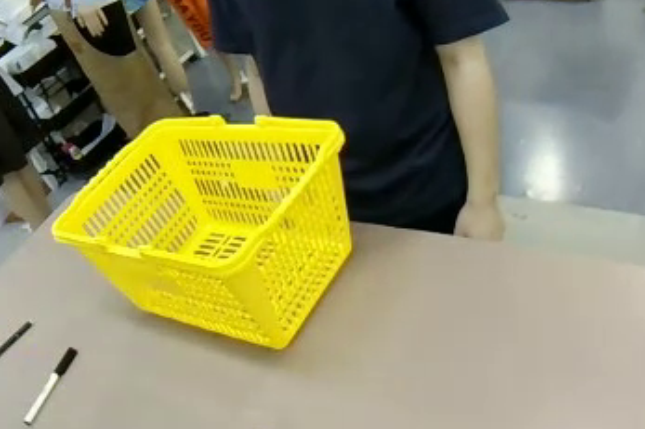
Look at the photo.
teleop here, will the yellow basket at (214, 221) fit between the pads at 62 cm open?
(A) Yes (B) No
A
